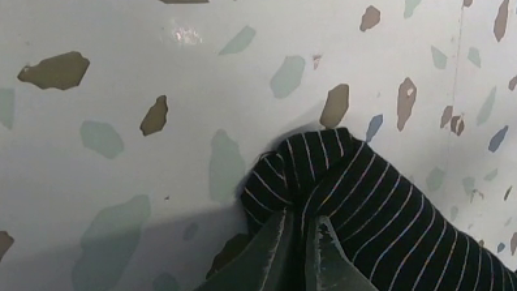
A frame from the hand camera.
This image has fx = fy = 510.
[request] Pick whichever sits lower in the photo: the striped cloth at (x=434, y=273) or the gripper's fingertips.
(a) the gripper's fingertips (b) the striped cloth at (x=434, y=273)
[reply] b
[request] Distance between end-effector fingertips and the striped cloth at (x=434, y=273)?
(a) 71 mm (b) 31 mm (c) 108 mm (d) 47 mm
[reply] d
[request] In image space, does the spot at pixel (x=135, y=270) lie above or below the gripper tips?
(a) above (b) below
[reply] b
